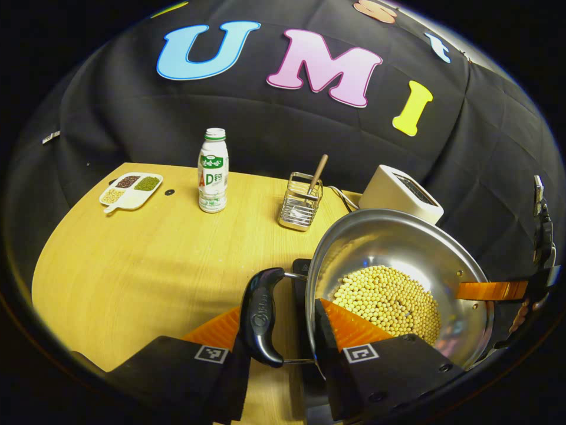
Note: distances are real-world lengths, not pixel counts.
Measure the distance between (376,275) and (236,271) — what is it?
221 mm

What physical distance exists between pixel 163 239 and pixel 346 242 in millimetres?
327

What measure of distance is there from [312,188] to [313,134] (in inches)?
11.44

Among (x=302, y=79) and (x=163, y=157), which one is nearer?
(x=302, y=79)

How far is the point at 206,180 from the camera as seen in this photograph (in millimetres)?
356

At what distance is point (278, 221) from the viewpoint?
0.423m

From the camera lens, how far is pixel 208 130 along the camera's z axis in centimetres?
30.6

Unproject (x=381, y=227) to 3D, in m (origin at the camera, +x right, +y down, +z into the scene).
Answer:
(0.124, 0.021, 0.216)

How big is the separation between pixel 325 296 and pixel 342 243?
67mm

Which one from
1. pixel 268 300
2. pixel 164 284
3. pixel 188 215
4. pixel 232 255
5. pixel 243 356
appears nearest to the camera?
pixel 243 356

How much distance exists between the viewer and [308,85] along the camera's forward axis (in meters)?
0.473

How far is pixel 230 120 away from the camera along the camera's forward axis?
51.0 cm

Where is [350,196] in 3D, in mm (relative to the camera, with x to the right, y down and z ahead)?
(233, -64, 620)

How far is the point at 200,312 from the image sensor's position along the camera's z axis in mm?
222

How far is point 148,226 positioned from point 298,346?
1.251 feet

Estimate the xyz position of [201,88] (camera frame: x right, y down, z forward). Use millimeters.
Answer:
(-249, -432, 415)

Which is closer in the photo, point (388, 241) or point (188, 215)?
point (388, 241)

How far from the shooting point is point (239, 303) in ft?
0.820

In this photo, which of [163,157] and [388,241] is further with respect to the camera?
[163,157]

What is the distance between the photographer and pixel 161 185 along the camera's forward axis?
454 millimetres

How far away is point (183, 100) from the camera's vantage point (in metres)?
0.428

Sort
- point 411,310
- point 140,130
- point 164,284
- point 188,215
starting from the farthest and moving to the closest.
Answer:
point 140,130 → point 188,215 → point 164,284 → point 411,310

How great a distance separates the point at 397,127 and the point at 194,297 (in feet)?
2.894
